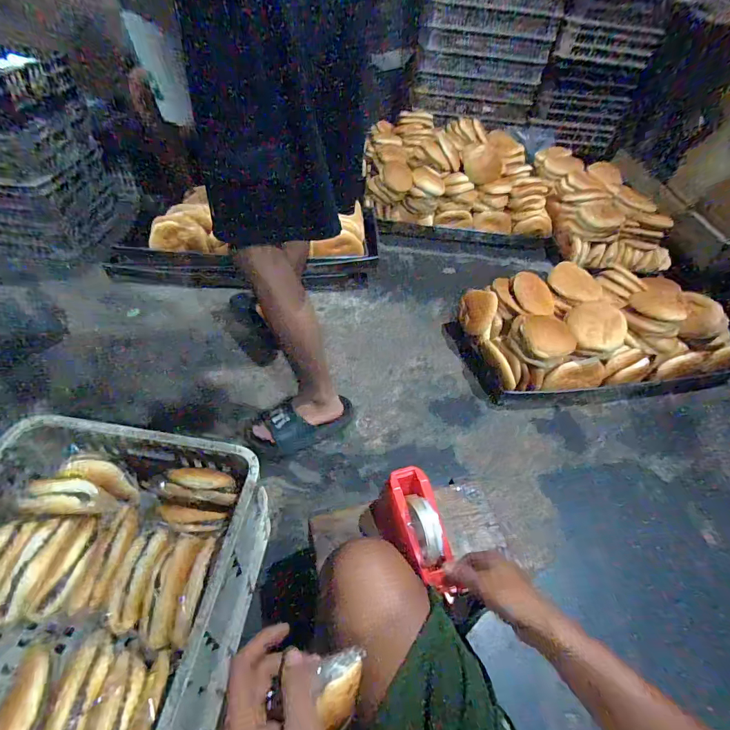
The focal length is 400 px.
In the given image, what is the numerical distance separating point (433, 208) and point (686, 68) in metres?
1.064

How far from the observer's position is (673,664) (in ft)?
2.265

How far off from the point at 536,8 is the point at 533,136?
47.9cm

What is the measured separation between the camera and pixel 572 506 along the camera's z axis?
3.018ft

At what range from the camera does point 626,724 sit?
352 mm

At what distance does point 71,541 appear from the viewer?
61.3 cm

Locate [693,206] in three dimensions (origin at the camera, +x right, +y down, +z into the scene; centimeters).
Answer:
(119.5, -57.5, 146.2)

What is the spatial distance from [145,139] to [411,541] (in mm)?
1627

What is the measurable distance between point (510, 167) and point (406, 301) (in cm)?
82.7

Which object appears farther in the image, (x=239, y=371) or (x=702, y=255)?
(x=702, y=255)

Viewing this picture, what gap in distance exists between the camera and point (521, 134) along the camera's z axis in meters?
1.956

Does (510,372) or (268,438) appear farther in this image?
(510,372)

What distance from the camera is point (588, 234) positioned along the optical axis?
4.733 ft

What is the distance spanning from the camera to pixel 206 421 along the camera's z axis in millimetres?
1005

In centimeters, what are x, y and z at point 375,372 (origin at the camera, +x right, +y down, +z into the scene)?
(2.9, 2.1, 115.5)

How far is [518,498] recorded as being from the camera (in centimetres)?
94.4

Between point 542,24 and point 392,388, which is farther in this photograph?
point 542,24

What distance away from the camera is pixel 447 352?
123.9cm

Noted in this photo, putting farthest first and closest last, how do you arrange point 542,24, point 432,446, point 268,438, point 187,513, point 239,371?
1. point 542,24
2. point 239,371
3. point 432,446
4. point 268,438
5. point 187,513

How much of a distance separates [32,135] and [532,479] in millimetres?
1704

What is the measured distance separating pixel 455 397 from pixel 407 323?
1.037ft

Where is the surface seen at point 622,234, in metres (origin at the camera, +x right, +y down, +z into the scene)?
(0.931, -0.471, 1.458)

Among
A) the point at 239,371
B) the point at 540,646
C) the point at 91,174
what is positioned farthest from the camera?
the point at 91,174
